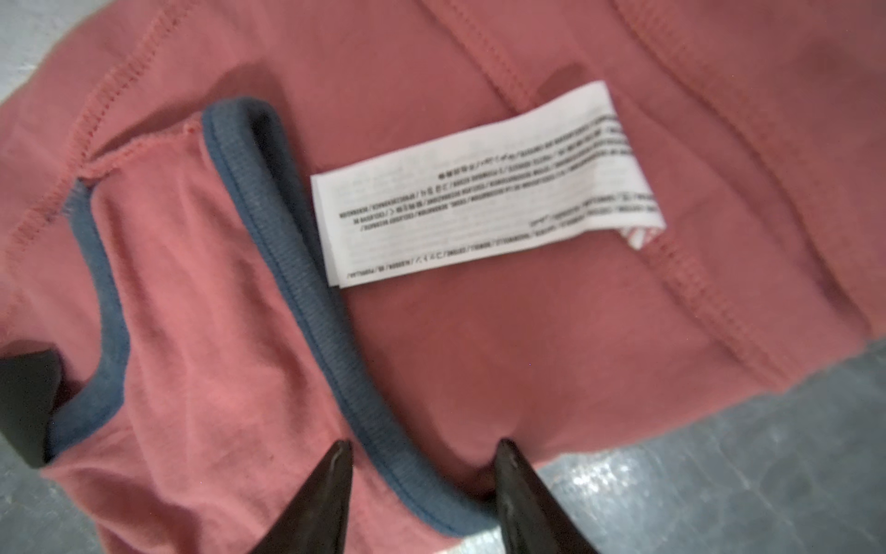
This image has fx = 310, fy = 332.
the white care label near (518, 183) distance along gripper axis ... 2.0 centimetres
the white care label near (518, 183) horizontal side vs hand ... right
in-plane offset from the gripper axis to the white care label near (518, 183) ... right 2.2 centimetres and up 7.2 centimetres
